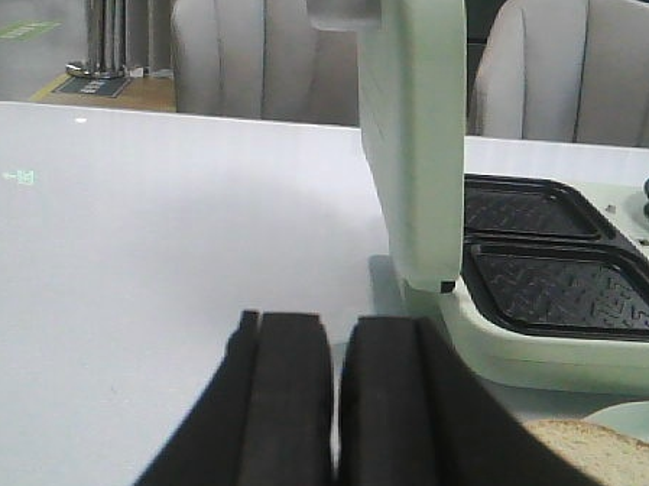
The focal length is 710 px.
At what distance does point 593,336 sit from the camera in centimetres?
39.2

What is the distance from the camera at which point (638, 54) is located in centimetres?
133.7

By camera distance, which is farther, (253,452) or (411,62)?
(411,62)

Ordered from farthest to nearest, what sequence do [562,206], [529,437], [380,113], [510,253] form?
[562,206]
[510,253]
[380,113]
[529,437]

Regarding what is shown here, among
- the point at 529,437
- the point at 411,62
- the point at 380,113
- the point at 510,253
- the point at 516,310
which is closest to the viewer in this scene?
the point at 529,437

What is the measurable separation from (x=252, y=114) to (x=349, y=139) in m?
0.92

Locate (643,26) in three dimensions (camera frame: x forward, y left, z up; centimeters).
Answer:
(133.7, -61.6, 41.7)

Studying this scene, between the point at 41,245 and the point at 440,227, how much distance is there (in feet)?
1.10

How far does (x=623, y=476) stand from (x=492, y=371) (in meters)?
0.08

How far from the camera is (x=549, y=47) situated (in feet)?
4.42

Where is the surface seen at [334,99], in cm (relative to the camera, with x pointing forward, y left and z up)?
(170.6, -2.4, 35.0)

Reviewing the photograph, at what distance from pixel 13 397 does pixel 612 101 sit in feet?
4.15

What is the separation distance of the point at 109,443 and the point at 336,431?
0.21 metres

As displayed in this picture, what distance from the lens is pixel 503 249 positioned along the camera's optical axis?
48.1 cm

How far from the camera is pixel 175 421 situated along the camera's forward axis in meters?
0.39

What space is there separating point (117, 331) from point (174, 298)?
52 millimetres

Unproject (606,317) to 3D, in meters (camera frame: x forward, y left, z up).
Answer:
(0.419, -0.166, -0.044)

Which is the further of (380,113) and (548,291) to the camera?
(548,291)

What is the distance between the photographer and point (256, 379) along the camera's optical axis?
0.315 feet

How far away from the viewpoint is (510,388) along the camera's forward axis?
0.43 meters

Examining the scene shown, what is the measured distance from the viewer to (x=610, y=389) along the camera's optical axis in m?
0.40

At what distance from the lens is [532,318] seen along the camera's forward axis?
41.0cm

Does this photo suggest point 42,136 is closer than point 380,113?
No
